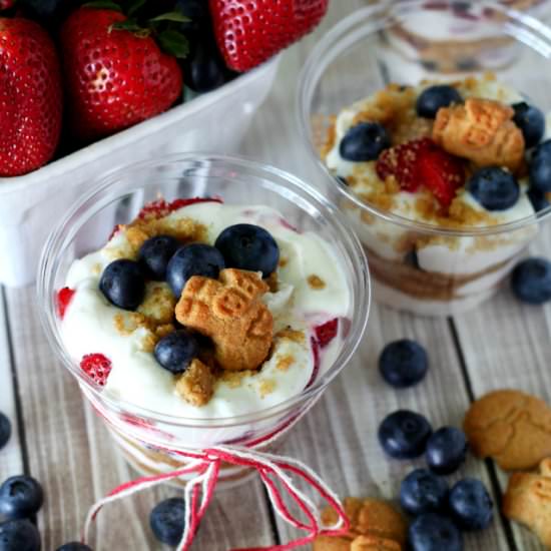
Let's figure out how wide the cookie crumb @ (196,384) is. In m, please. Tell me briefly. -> Just about 0.010 m.
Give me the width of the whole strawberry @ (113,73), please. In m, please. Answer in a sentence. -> My estimate is 0.040 m.
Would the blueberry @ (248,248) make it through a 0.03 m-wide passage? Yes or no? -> yes
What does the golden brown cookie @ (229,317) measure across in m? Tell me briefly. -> 0.022 m wide.
